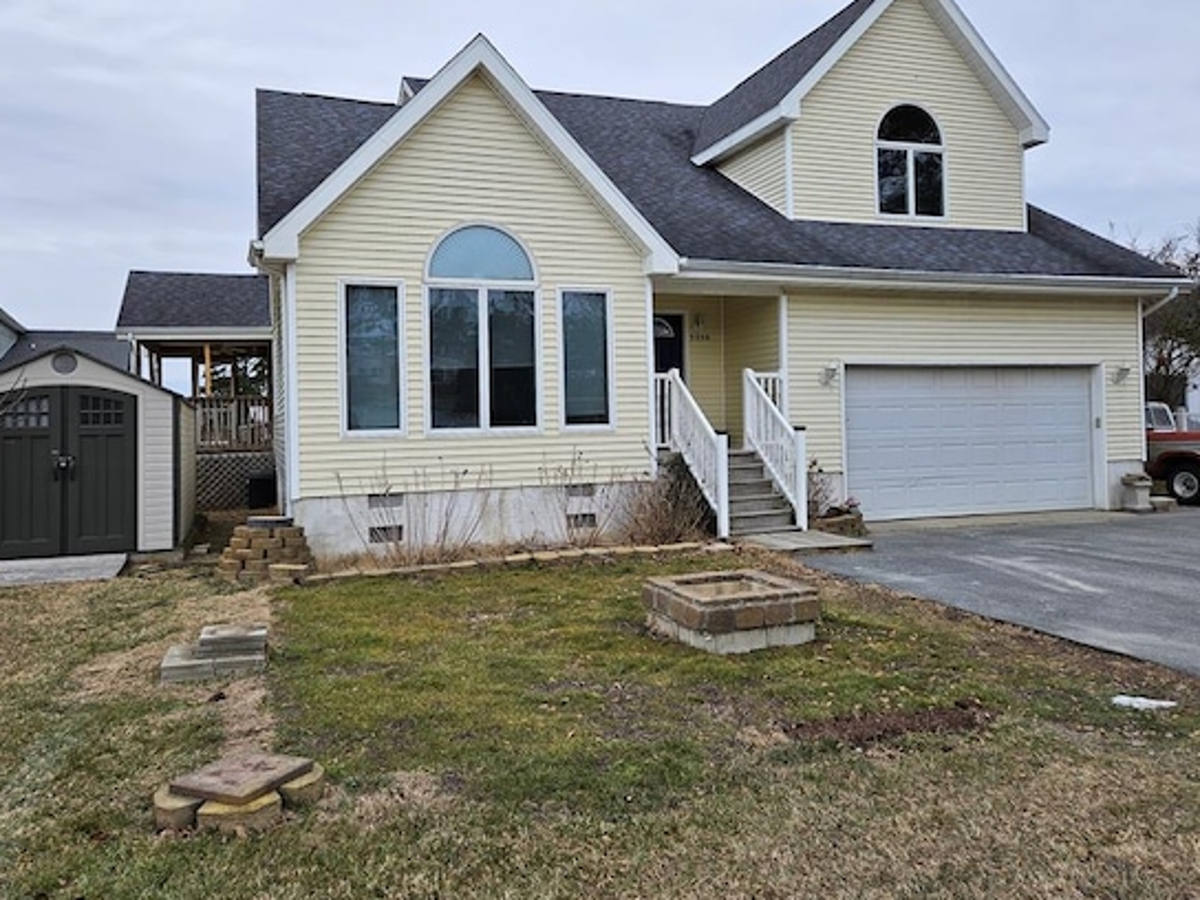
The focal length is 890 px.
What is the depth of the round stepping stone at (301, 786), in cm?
367.0
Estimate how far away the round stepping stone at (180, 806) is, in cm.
346.7
